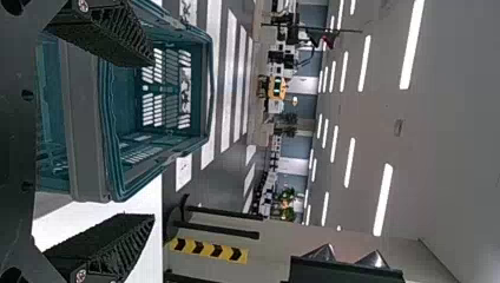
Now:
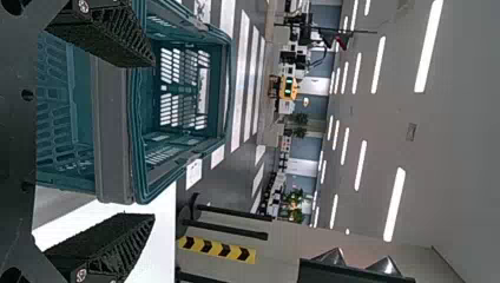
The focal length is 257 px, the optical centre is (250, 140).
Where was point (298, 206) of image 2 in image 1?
[290, 205]
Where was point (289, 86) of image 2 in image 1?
[278, 86]
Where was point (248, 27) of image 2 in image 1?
[235, 27]
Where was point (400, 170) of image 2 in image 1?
[387, 166]
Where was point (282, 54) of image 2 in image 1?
[270, 54]
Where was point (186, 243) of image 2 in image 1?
[178, 245]
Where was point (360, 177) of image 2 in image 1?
[349, 174]
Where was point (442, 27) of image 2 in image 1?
[424, 26]
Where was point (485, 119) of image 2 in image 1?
[466, 114]
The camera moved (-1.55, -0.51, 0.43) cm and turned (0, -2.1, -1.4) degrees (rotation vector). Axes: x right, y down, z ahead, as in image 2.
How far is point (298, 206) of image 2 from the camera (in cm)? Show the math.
Match in image 1: (290, 205)
Lens distortion: small
Without the rotation = (290, 205) rotated by (0, 2.1, 1.4) degrees = (298, 206)
Parallax in x = 298 − 298 = 0 px, too small to triangulate
Depth ≈ 1054.7 cm
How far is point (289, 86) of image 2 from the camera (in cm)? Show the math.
Match in image 1: (278, 86)
Lens distortion: small
Without the rotation = (278, 86) rotated by (0, 2.1, 1.4) degrees = (289, 87)
Parallax in y = 87 − 86 = 1 px, too small to triangulate
Depth ≈ 686.8 cm
